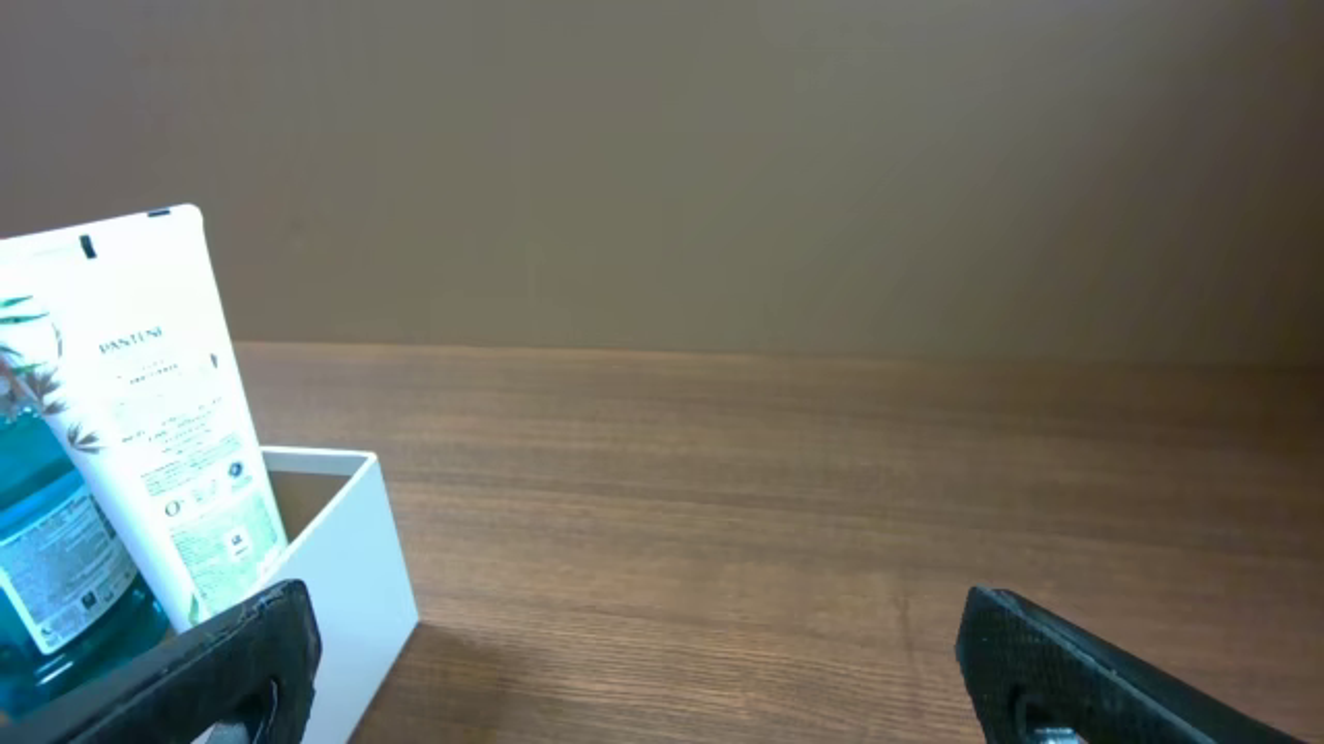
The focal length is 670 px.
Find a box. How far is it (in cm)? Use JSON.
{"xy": [346, 559], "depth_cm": 27.4}
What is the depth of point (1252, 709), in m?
0.282
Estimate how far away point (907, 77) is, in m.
0.504
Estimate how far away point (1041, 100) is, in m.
0.498
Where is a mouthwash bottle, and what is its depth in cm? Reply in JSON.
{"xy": [85, 621], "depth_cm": 28.8}
